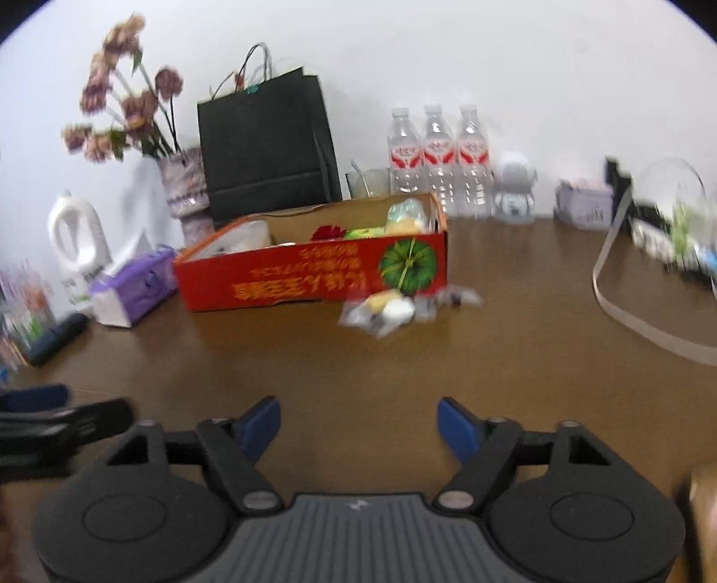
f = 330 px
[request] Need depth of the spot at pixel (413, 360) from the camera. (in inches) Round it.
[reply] 10
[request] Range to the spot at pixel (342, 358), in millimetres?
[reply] 271
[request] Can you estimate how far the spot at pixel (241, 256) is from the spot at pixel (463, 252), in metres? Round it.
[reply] 0.29
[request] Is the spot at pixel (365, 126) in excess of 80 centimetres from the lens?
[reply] No
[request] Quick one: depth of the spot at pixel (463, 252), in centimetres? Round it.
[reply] 44
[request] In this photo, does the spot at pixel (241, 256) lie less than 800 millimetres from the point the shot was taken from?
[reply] Yes
